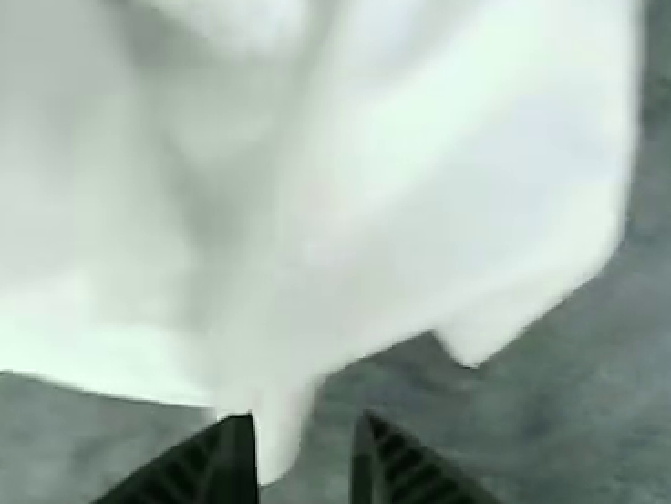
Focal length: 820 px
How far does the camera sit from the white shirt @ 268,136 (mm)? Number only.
179

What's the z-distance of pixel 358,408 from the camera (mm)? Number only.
210

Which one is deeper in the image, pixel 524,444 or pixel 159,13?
pixel 524,444

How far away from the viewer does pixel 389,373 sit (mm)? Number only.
207

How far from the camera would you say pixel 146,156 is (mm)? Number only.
191

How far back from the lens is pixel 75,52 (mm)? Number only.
185

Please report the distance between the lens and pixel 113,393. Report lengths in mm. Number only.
208

